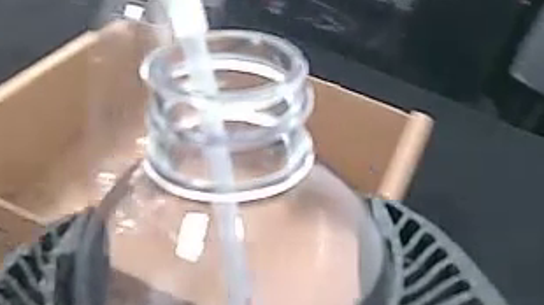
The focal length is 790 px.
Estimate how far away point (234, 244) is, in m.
0.10
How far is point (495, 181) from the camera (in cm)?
38.2
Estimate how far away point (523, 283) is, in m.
0.33
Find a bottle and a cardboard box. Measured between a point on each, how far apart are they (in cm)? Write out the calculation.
Bottle: pixel (148, 295), depth ~ 10.4 cm
Cardboard box: pixel (4, 167), depth ~ 31.2 cm
Offset across the image ~ 7.4 cm
Depth offset = 31.2 - 10.4 = 20.8 cm
Distance = sqrt(offset across the image**2 + depth offset**2) = sqrt(7.4**2 + 20.8**2) = 22.1 cm
